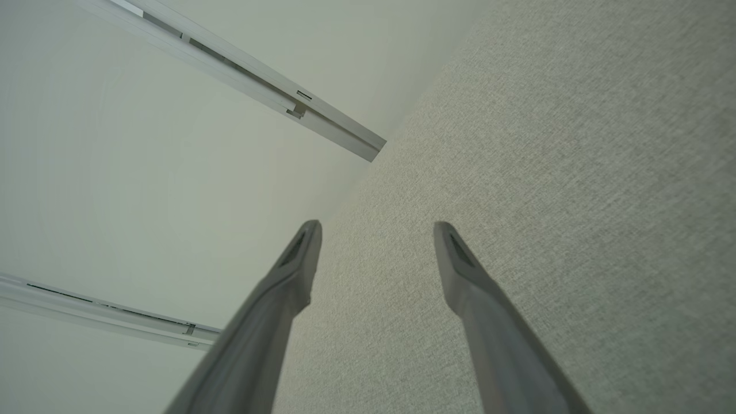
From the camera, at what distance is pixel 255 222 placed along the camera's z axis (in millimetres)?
861

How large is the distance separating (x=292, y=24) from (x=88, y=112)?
525 mm

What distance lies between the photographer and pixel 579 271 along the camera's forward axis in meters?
0.14

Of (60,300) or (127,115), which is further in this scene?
(60,300)

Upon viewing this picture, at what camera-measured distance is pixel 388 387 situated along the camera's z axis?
0.685 ft

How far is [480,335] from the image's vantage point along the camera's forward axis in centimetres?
7.0

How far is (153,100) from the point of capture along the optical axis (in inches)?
25.15

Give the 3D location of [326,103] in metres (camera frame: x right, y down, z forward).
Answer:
(-0.097, -0.244, 0.676)

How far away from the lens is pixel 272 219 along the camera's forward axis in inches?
33.92

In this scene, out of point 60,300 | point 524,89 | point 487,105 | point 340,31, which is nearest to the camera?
point 524,89

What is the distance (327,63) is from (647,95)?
59.7 cm

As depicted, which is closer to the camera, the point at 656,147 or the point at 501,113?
the point at 656,147

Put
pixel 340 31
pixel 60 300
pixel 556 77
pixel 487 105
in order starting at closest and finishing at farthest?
pixel 556 77
pixel 487 105
pixel 340 31
pixel 60 300

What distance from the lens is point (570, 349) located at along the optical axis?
127 millimetres

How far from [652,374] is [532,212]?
0.09m

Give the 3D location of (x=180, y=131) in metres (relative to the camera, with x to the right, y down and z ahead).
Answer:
(-0.454, -0.183, 0.686)

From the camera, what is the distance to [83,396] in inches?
42.47

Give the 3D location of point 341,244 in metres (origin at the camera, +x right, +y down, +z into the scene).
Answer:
(-0.035, 0.053, 0.389)

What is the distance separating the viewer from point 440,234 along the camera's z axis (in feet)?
0.33

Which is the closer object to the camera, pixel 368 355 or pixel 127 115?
pixel 368 355

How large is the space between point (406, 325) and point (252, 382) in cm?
17.7

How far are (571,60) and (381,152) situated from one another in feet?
0.87

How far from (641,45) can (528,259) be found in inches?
5.28
